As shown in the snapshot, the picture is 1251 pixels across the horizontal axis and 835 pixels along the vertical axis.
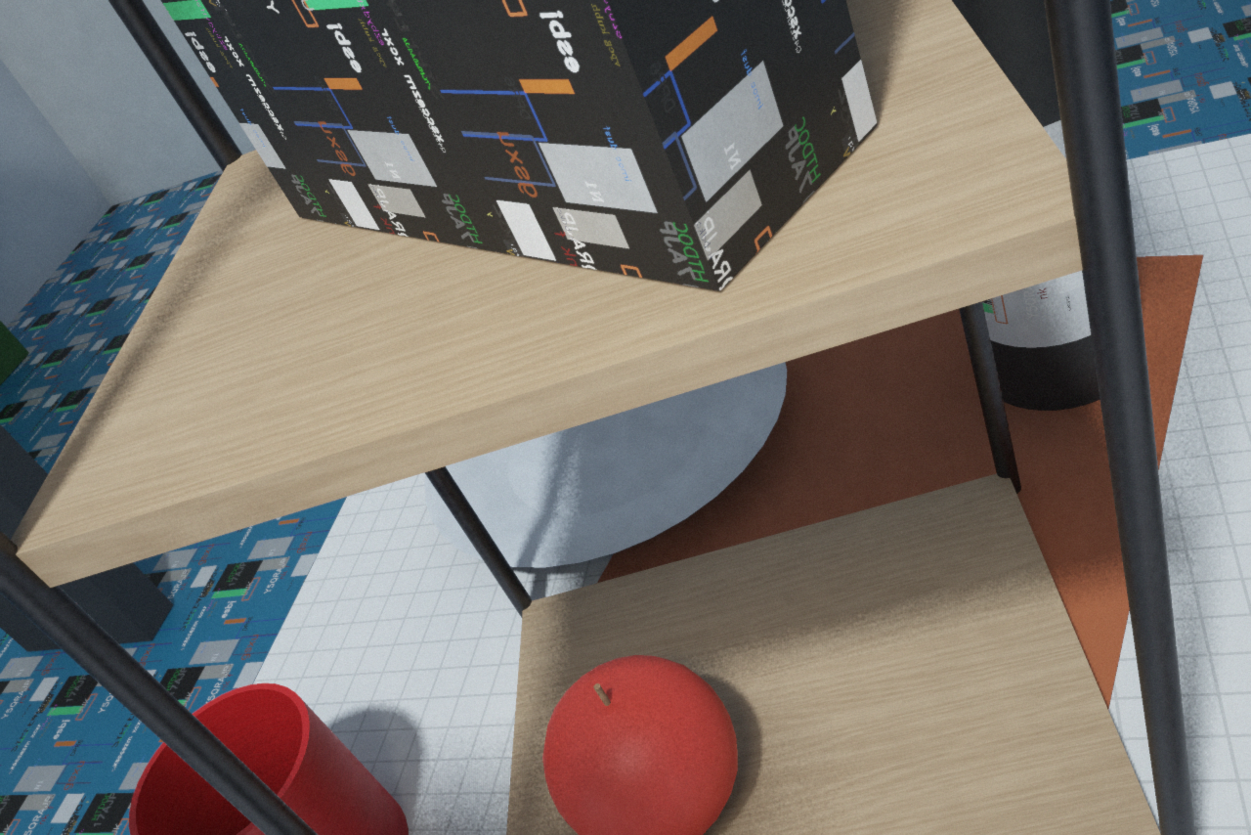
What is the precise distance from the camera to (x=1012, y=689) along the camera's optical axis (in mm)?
418

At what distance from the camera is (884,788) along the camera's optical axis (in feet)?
1.335

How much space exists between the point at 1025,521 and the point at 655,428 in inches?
8.62

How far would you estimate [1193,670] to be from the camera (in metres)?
0.411

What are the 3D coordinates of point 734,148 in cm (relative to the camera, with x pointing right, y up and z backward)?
(2.1, 5.1, -21.2)

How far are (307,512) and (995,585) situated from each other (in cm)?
163.4

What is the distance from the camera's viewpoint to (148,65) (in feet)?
10.856

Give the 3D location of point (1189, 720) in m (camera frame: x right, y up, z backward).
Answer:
(0.202, -0.108, -0.398)

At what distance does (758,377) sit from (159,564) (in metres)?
1.662

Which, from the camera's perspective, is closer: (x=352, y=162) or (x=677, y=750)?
(x=352, y=162)

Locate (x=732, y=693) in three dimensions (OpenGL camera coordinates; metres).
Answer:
(0.045, -0.115, -0.463)

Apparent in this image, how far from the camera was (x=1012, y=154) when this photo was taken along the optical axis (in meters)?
0.217

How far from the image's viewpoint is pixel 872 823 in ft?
1.308

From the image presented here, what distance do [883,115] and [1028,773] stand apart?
0.837ft

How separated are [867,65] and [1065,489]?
28.8 centimetres

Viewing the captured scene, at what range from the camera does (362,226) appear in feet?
0.999

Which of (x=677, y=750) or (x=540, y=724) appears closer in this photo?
(x=677, y=750)

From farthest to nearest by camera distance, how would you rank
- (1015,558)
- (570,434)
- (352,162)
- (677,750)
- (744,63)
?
(570,434)
(1015,558)
(677,750)
(352,162)
(744,63)

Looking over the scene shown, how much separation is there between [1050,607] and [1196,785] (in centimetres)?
8.2

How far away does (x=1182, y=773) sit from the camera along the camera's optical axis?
0.297m

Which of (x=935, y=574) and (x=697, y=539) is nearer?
(x=935, y=574)

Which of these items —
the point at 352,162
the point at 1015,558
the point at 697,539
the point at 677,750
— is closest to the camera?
the point at 352,162

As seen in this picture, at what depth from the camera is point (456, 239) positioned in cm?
27.4
